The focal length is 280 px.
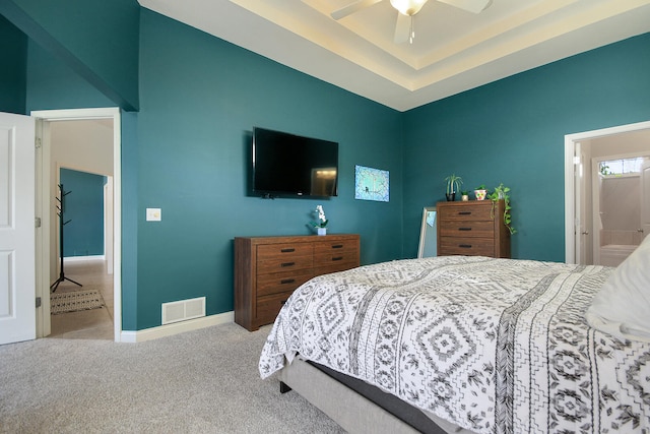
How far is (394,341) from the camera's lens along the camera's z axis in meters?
1.05

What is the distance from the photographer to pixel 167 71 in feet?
8.64

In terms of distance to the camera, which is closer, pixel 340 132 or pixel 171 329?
pixel 171 329

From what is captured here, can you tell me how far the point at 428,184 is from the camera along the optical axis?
4.54m

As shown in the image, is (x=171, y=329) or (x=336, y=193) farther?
(x=336, y=193)

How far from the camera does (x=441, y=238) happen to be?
3.91 m

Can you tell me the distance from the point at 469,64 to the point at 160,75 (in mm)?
3496

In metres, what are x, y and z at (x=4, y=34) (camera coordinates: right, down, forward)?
(-2.76, -1.57, 2.45)

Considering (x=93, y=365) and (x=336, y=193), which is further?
(x=336, y=193)

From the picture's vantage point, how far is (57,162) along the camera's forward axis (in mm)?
4598

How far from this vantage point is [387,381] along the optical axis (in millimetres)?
1048

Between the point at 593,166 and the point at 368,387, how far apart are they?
5.52m

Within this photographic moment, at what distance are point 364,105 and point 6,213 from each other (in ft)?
13.7

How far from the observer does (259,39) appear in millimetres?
2939

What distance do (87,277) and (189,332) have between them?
3808 millimetres

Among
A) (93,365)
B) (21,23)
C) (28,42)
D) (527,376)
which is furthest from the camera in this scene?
(28,42)

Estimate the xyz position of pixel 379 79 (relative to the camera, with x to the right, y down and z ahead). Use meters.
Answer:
(0.73, -1.84, 3.82)

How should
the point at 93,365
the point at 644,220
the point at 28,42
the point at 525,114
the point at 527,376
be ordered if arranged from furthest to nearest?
the point at 644,220 → the point at 525,114 → the point at 28,42 → the point at 93,365 → the point at 527,376

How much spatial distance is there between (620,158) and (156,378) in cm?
627

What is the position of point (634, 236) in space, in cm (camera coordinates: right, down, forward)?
(517, 32, 476)

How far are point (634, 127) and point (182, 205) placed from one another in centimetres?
453

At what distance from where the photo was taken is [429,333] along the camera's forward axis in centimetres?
98

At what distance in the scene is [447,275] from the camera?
61.1 inches
